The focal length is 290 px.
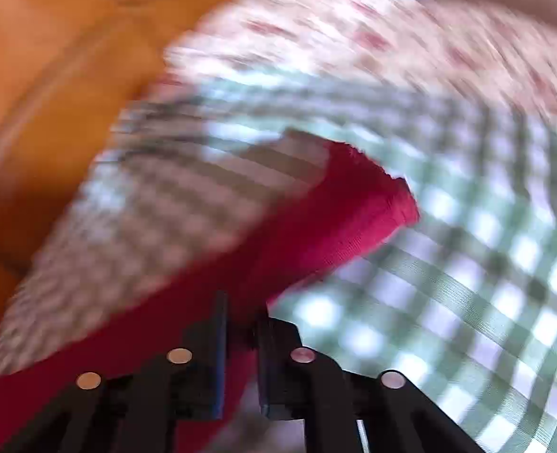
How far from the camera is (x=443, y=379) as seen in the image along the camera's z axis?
0.124 meters

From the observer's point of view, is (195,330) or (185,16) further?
(185,16)

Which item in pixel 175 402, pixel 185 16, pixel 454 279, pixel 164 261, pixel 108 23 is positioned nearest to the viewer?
pixel 175 402

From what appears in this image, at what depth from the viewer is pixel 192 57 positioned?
36.8 centimetres

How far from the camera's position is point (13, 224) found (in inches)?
11.32

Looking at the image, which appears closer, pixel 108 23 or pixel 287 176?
pixel 287 176

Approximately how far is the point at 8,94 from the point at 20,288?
0.935ft

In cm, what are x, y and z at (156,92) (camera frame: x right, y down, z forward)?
(-18.0, -20.5, 38.3)

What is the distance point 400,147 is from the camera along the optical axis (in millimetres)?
208

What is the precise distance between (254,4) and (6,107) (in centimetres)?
38.4

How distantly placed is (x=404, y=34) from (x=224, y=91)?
0.256 metres

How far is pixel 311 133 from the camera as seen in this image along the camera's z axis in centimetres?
24.7

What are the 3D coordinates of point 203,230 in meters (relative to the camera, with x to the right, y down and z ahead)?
(-0.061, 0.003, 0.234)

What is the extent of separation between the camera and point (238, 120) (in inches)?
11.20

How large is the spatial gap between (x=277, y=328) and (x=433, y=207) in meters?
0.138

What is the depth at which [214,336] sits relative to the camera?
0.086 m

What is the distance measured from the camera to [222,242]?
0.220 meters

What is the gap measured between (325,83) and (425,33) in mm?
181

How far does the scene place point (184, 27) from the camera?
371 mm

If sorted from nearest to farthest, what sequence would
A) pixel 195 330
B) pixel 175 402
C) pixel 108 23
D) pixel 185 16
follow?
1. pixel 175 402
2. pixel 195 330
3. pixel 108 23
4. pixel 185 16

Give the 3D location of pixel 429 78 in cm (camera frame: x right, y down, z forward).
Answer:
(16.6, -15.4, 25.3)

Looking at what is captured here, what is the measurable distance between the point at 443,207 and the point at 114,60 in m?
0.428

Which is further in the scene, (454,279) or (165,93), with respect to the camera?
(165,93)
